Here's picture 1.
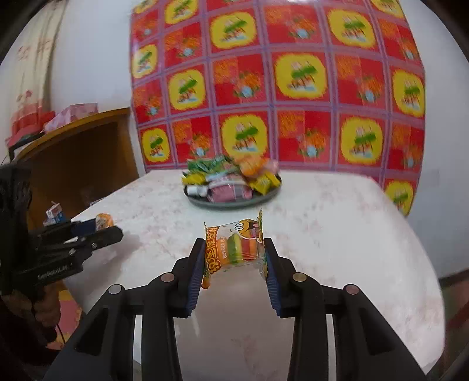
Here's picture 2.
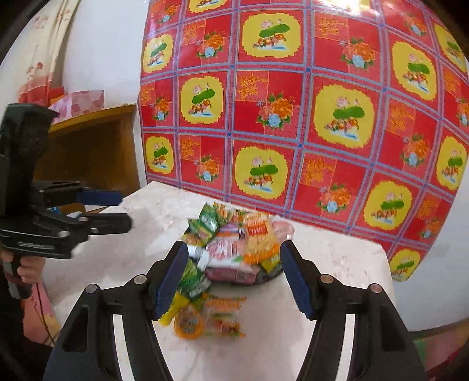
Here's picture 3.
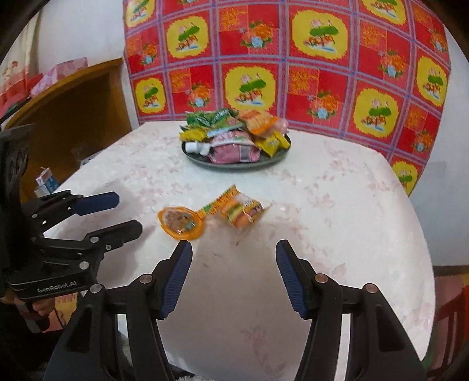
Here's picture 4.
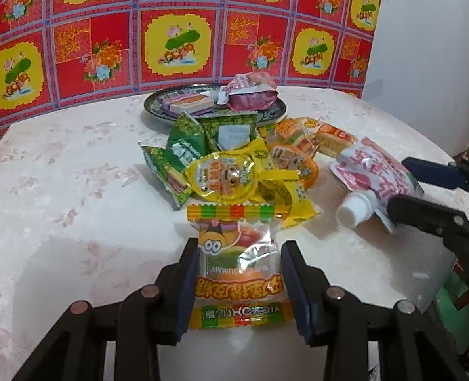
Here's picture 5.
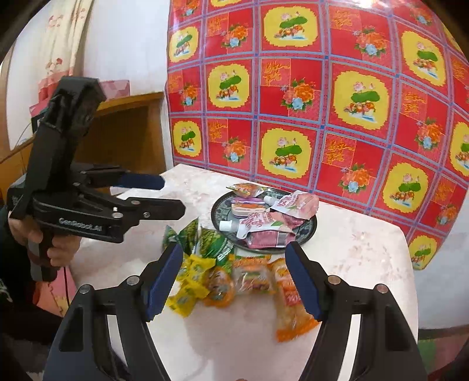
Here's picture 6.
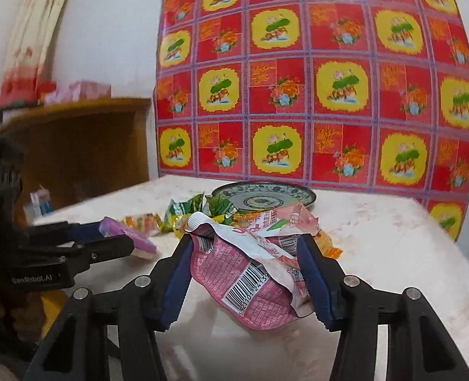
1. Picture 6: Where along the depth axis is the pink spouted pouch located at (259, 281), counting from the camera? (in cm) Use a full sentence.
The pink spouted pouch located at (259, 281) appears at a camera distance of 10.5 centimeters.
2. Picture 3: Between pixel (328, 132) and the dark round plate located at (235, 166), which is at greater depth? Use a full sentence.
Of the pair pixel (328, 132) and the dark round plate located at (235, 166), the one farther out is pixel (328, 132).
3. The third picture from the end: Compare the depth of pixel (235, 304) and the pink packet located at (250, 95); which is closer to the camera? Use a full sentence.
Pixel (235, 304) and the pink packet located at (250, 95) differ in depth, and the closer of them is pixel (235, 304).
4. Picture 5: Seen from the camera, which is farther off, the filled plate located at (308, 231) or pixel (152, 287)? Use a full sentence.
Checking the filled plate located at (308, 231) against pixel (152, 287), the farther from the camera turns out to be the filled plate located at (308, 231).
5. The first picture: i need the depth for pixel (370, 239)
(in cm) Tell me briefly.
Pixel (370, 239) is at a depth of 16.4 centimeters.
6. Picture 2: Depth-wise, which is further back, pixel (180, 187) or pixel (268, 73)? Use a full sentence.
Checking pixel (180, 187) against pixel (268, 73), the farther from the camera turns out to be pixel (180, 187).
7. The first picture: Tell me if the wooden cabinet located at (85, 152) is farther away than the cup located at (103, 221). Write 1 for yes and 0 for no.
1
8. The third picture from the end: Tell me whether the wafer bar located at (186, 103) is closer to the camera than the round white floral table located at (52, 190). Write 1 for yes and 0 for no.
0
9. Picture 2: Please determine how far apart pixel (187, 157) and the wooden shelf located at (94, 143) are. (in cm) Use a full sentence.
The wooden shelf located at (94, 143) lies at a distance from pixel (187, 157) of about 43.5 centimeters.
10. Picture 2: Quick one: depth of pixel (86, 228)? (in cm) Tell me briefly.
Along the camera's viewing axis, pixel (86, 228) is 10.5 centimeters out.
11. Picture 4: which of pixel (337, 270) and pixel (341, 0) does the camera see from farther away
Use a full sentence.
Of pixel (337, 270) and pixel (341, 0), the camera is farther from pixel (341, 0).
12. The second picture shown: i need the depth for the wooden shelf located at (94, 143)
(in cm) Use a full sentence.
From the lens, the wooden shelf located at (94, 143) is about 50.8 centimeters away.
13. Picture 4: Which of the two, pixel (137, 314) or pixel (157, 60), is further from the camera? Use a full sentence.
From the camera's viewpoint, the farther of pixel (137, 314) and pixel (157, 60) is pixel (157, 60).
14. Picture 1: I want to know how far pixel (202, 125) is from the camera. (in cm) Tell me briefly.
Along the camera's viewing axis, pixel (202, 125) is 45.1 centimeters out.
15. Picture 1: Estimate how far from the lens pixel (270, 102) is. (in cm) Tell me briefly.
Pixel (270, 102) is at a depth of 37.2 centimeters.
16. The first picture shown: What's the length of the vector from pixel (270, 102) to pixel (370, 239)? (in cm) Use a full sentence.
The real-world distance between pixel (270, 102) and pixel (370, 239) is approximately 34.8 centimeters.
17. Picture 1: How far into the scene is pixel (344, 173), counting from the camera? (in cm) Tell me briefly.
The camera is separated from pixel (344, 173) by 38.6 centimeters.
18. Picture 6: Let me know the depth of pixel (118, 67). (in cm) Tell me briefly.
Along the camera's viewing axis, pixel (118, 67) is 64.6 centimeters out.
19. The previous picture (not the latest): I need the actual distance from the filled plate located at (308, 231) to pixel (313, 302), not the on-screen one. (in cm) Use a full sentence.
The real-world distance between the filled plate located at (308, 231) and pixel (313, 302) is approximately 20.8 centimeters.
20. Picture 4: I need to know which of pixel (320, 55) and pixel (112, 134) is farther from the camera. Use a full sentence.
Between pixel (112, 134) and pixel (320, 55), the one that lies farther from the camera is pixel (320, 55).
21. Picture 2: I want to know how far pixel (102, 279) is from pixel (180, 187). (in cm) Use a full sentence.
A straight line from pixel (102, 279) to pixel (180, 187) would be 33.6 centimeters long.
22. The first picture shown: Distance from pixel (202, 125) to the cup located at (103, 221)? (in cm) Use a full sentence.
The straight-line distance between the cup located at (103, 221) and pixel (202, 125) is 36.5 centimeters.
